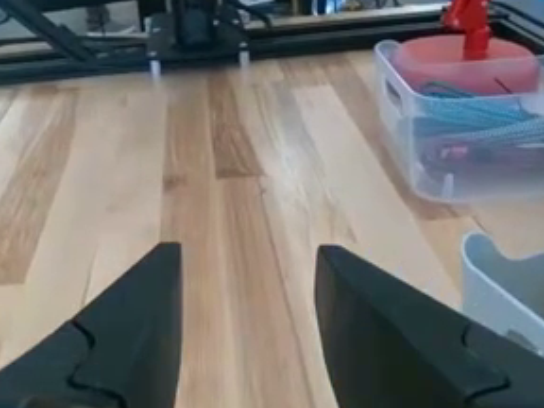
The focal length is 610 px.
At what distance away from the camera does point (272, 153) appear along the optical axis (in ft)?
1.693

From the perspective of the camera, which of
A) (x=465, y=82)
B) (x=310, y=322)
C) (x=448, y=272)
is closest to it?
(x=310, y=322)

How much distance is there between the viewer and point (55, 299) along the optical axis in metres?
0.359

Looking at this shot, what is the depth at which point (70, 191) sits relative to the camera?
1.538ft

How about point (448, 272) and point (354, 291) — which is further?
point (448, 272)

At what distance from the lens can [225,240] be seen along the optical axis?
1.341ft

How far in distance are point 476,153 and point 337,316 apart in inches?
13.89

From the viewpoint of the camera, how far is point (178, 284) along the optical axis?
91mm

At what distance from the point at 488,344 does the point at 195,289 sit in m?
0.302

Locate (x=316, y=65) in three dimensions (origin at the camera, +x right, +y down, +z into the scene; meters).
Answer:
(0.048, -0.158, 0.699)

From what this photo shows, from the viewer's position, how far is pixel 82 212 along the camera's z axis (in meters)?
0.444

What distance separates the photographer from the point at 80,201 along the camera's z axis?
0.457 m

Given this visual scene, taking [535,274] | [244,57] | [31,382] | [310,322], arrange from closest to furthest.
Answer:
[31,382] < [535,274] < [310,322] < [244,57]

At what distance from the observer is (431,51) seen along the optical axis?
64.4 cm

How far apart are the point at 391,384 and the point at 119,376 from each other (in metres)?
0.035

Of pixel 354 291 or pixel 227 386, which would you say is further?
pixel 227 386

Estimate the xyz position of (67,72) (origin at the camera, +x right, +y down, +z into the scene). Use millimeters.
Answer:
(-246, -157, 701)

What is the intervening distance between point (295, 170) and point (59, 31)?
0.371 metres

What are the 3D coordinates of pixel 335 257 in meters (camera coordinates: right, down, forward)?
(0.010, 0.008, 0.101)

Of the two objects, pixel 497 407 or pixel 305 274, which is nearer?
pixel 497 407

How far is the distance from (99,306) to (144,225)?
35.5 centimetres

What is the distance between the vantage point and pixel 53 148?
0.538 meters
